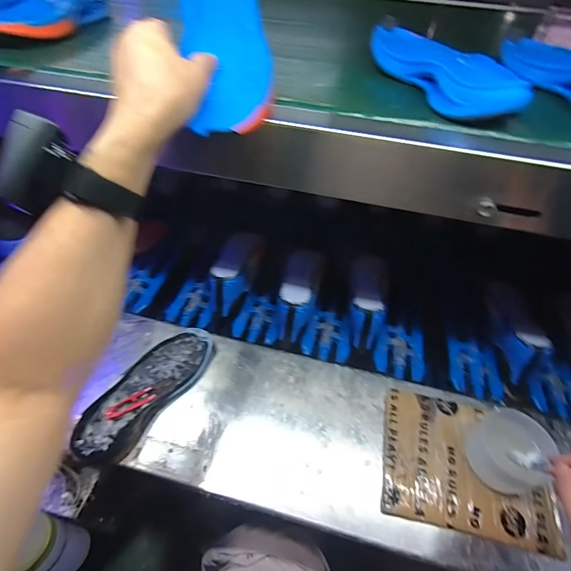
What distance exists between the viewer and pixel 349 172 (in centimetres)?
79.7

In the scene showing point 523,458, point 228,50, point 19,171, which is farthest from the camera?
point 523,458

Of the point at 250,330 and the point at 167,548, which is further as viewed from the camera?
the point at 167,548

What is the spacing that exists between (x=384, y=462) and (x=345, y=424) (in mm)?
74

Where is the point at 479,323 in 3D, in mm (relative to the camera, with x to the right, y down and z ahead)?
(402, 79, 701)

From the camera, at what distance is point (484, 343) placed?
0.679 m

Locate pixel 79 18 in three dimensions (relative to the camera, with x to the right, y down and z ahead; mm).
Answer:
(-323, -419, 531)

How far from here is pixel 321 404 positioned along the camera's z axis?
547 millimetres

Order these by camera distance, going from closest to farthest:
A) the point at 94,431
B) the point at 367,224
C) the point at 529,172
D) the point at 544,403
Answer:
the point at 94,431 < the point at 529,172 < the point at 544,403 < the point at 367,224

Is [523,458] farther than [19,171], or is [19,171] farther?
[523,458]

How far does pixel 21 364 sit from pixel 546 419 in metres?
0.711

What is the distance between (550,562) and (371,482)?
0.232 m

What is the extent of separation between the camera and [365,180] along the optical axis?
78.9cm

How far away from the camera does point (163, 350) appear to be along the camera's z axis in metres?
0.589

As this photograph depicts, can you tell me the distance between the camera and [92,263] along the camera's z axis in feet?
0.858

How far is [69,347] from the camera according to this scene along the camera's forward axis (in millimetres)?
256

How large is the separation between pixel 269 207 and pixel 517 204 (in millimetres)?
548

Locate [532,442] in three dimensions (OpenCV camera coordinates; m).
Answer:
(0.343, 0.218, 0.469)

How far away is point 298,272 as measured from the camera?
2.284 feet

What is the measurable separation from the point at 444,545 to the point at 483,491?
0.304 ft

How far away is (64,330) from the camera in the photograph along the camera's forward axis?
0.252m

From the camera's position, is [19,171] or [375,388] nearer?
[19,171]

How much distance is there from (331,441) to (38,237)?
0.452 m
